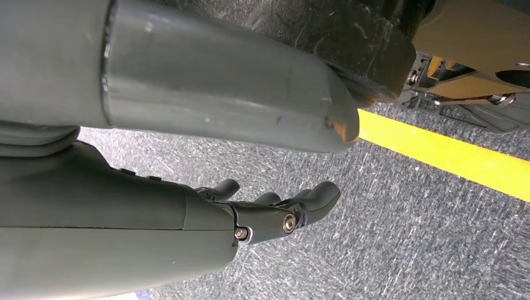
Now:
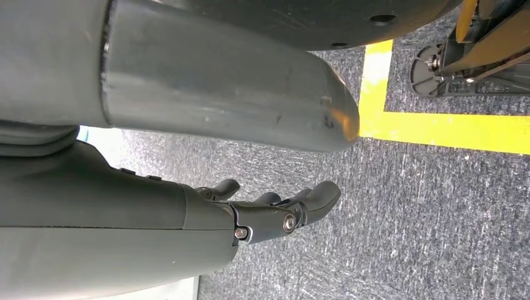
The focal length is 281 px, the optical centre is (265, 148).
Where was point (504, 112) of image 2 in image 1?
[457, 136]
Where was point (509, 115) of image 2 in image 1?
[461, 141]
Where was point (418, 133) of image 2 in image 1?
[383, 137]
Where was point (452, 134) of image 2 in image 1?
[411, 145]
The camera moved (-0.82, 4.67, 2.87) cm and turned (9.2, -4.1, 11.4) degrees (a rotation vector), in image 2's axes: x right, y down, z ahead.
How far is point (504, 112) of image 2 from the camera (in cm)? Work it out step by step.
In image 1: (457, 136)
Lens distortion: small
With the camera's turn undone = (457, 136) rotated by (-9.2, 4.1, -11.4) degrees = (485, 140)
Parallax in y = 140 - 112 = 28 px
Pixels from centre = 140 - 148 = -8 px
Depth = (focal length * move down - pixels from centre * move ahead) / parallax = (281 * 4.67 - (-8) * 2.87) / 28 = (1312.27 - (-22.96)) / 28 = 1335.23 / 28 = 47.7 cm
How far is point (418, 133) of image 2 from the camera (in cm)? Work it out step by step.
In image 1: (383, 137)
Lens distortion: small
With the camera's turn undone = (383, 137) rotated by (-9.2, 4.1, -11.4) degrees = (407, 156)
Parallax in y = 156 - 133 = 23 px
Pixels from centre = 156 - 148 = 8 px
Depth = (focal length * move down - pixels from centre * move ahead) / parallax = (281 * 4.67 - 8 * 2.87) / 23 = (1312.27 - 22.96) / 23 = 1289.31 / 23 = 56.1 cm
